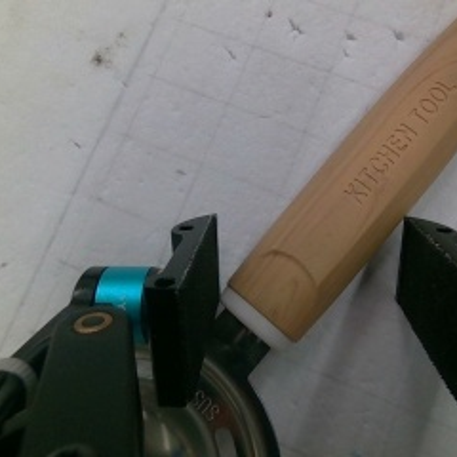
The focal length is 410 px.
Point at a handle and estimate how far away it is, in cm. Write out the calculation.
Pixel: (324, 237)
Opposite edges: (357, 126), (427, 185)
Apparent span = sqrt((427 - 357)**2 + (185 - 126)**2) = 92 px
Real span ~ 2.2 cm
Depth = focal length * real span / apparent span = 410 * 2.2 / 92 = 9.8 cm
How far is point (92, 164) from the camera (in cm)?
11.6
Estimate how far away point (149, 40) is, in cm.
12.2
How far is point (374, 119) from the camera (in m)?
0.102
